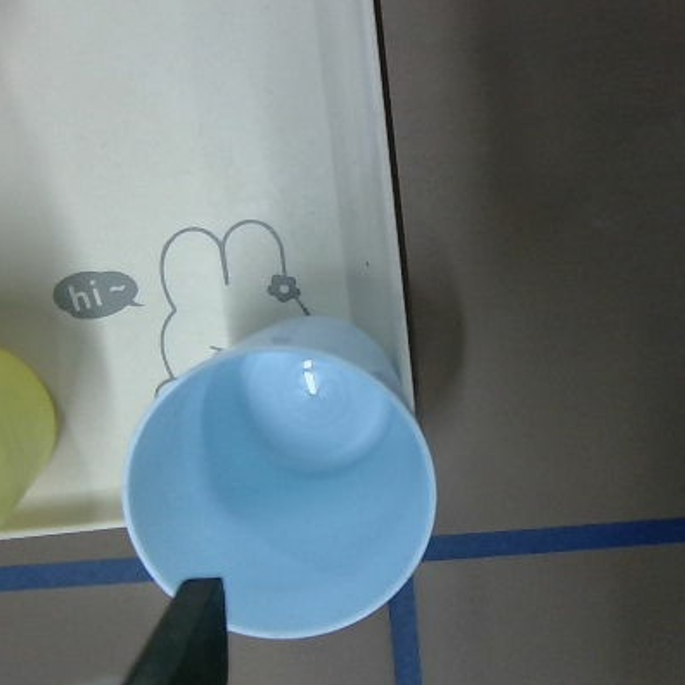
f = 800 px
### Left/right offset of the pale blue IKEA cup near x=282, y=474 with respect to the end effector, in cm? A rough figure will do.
6 centimetres to the left

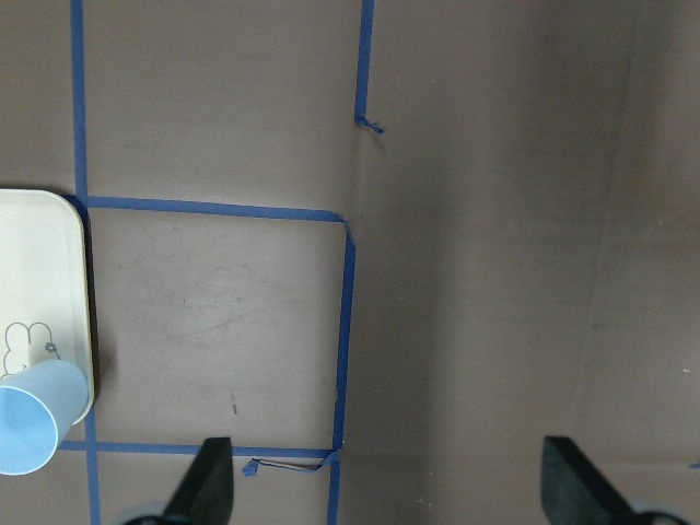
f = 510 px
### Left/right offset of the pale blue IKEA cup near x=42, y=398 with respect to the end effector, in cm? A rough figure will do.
26 centimetres to the left

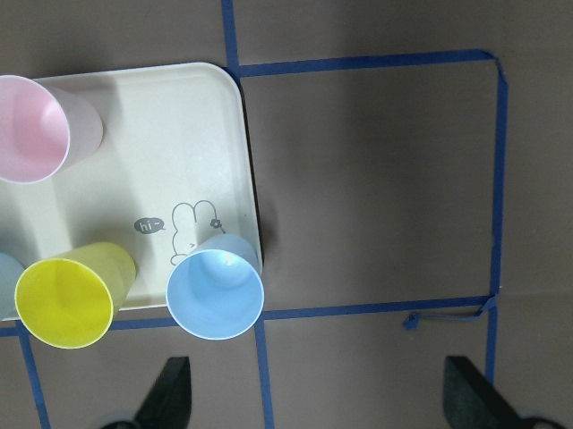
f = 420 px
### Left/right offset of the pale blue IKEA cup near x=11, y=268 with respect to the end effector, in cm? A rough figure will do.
27 centimetres to the left

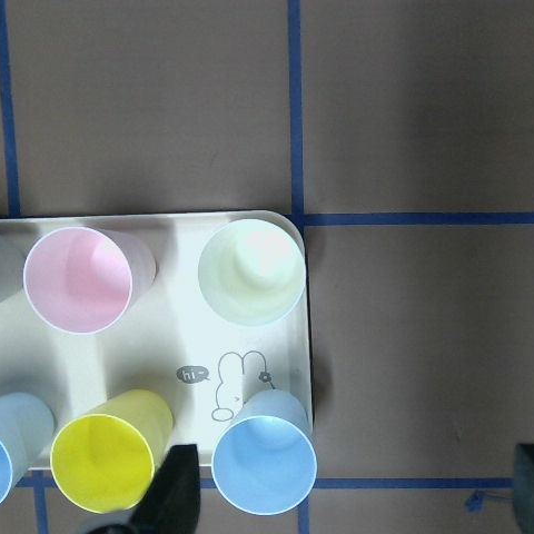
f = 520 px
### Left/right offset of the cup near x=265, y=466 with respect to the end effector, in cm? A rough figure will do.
6 centimetres to the left

